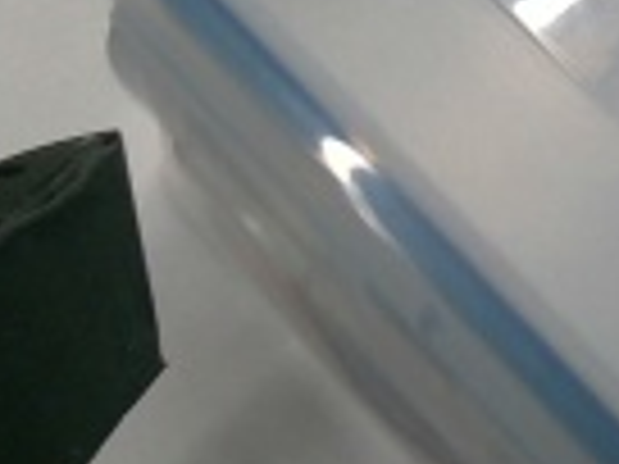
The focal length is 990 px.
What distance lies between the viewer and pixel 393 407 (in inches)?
5.90

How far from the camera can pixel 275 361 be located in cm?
15.1

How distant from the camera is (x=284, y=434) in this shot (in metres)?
0.15

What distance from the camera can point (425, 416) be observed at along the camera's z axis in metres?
0.15

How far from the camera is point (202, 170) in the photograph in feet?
0.52

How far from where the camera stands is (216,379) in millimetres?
150

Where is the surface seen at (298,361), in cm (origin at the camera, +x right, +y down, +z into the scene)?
(-0.1, 1.9, 15.2)

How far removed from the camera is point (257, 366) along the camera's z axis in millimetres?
151

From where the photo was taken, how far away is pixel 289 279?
15.7 centimetres

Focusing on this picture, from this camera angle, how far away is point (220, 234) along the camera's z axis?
159mm
